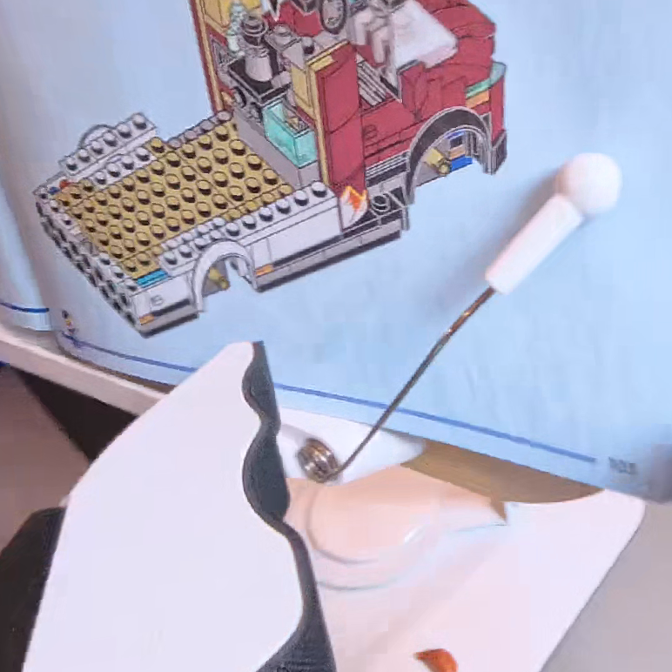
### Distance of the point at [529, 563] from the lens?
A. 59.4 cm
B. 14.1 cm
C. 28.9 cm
C.

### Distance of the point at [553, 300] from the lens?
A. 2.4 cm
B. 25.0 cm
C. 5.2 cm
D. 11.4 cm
D.

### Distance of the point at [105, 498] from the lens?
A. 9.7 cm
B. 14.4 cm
A.

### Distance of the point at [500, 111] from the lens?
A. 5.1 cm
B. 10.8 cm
B.

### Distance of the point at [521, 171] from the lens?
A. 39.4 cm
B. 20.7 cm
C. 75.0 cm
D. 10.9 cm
D.

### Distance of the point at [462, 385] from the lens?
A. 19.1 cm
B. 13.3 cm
B.

